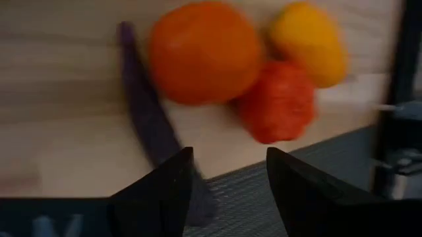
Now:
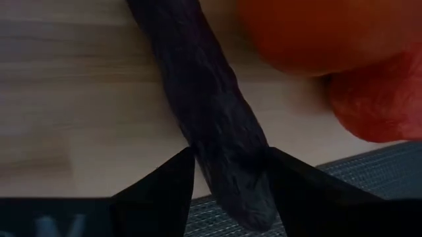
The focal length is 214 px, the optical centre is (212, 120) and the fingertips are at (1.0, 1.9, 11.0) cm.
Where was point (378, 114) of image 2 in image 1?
[261, 124]
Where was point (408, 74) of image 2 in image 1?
[271, 97]
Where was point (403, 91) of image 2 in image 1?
[272, 109]
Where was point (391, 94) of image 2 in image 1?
[265, 111]
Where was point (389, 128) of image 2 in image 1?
[269, 133]
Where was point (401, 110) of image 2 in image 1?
[273, 122]
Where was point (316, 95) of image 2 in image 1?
[229, 114]
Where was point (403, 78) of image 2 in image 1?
[269, 99]
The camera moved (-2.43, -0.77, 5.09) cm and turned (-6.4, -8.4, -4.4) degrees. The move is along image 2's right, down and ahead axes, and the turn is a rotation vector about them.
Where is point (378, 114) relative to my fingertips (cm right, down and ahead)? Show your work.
Same point in image 1: (261, 124)
Lens distortion: small
With the camera's turn undone = (261, 124) rotated by (6.4, 8.4, 4.4) degrees = (296, 105)
Disparity in x = 296 - 378 = -82 px
Pixels from centre = 296 - 212 = 84 px
Depth = (focal length * move right - pixels from centre * move ahead) / disparity = (214 * (-2.43) - 84 * 5.09) / (-82) = (-520.02 - 427.56) / (-82) = -947.58 / (-82) = 11.6 cm
Right of the camera = (x - centre x) * depth / focal length = (378 - 212) * 11.6 / 214 = 9.0 cm
Down from the camera = (y - centre y) * depth / focal length = (114 - 120) * 11.6 / 214 = -0.3 cm
Offset = (right, down, depth) - fingertips = (9.0, -0.3, 11.6) - (1.0, 1.9, 11.0) = (8.0, -2.2, 0.6) cm
Between the fingers? no
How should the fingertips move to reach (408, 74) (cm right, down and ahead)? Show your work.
Same point in image 1: (271, 97)
Lens distortion: small
With the camera's turn undone = (271, 97) rotated by (6.4, 8.4, 4.4) degrees = (311, 77)
Disparity in x = 311 - 408 = -97 px
Pixels from centre = 311 - 212 = 99 px
Depth = (focal length * move right - pixels from centre * move ahead) / disparity = (214 * (-2.43) - 99 * 5.09) / (-97) = (-520.02 - 503.91) / (-97) = -1023.93 / (-97) = 10.6 cm
Right of the camera = (x - centre x) * depth / focal length = (408 - 212) * 10.6 / 214 = 9.7 cm
Down from the camera = (y - centre y) * depth / focal length = (74 - 120) * 10.6 / 214 = -2.3 cm
Offset = (right, down, depth) - fingertips = (9.7, -2.3, 10.6) - (1.0, 1.9, 11.0) = (8.7, -4.2, -0.4) cm
Between the fingers? no
